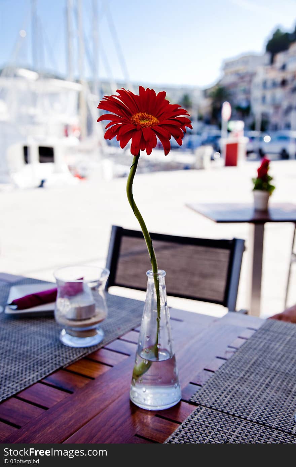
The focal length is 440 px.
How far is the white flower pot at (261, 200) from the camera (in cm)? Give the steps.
Edges: (260, 190), (260, 211)
Actual span ~ 9.8 cm
Span in pixels = 211 - 190 = 21 px
Distance from the camera = focal length * actual span / span in pixels = 440 * 9.8 / 21 = 205.3 cm
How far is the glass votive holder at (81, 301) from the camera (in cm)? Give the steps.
Edges: (81, 266), (81, 347)
Actual span ~ 15.5 cm
Span in pixels = 347 - 266 = 81 px
Distance from the camera = focal length * actual span / span in pixels = 440 * 15.5 / 81 = 84.2 cm
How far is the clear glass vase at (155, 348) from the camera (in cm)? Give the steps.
Edges: (158, 270), (158, 410)
Actual span ~ 19.3 cm
Span in pixels = 410 - 270 = 140 px
Distance from the camera = focal length * actual span / span in pixels = 440 * 19.3 / 140 = 60.7 cm
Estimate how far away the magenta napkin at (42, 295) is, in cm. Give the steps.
Edges: (9, 307), (82, 284)
Actual span ~ 17.0 cm
Span in pixels = sqrt((82 - 9)**2 + (307 - 284)**2) = 77 px
Distance from the camera = focal length * actual span / span in pixels = 440 * 17.0 / 77 = 97.1 cm
